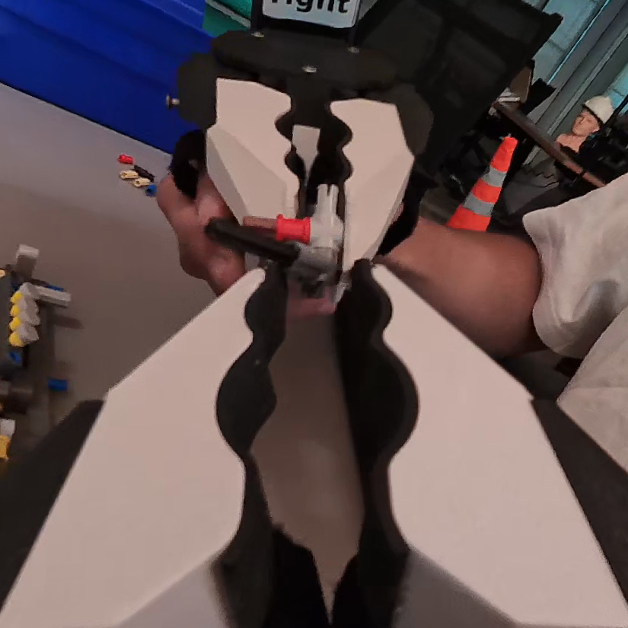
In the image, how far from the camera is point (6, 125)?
1.376 feet

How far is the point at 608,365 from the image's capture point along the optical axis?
0.40m

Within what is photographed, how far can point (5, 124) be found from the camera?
1.376 ft

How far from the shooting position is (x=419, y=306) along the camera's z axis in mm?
120

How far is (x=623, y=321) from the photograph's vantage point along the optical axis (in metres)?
0.41

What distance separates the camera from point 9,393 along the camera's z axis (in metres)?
0.23
